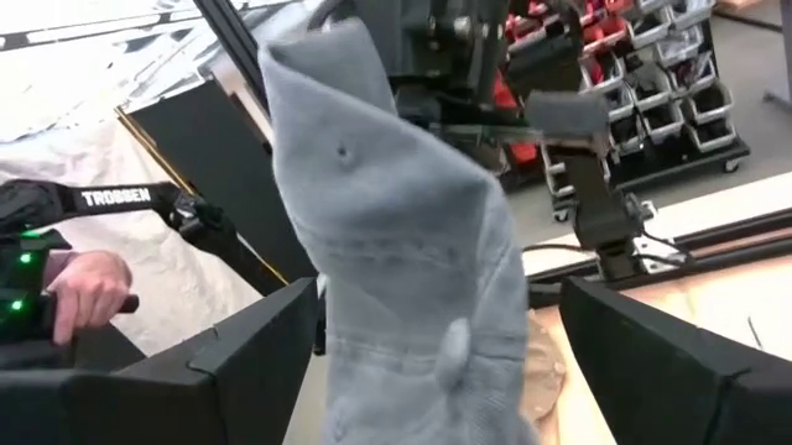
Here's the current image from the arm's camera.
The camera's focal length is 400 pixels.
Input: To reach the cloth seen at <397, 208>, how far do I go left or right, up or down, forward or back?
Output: Estimate: 1.1 centimetres to the left, 1.5 centimetres up and 2.7 centimetres forward.
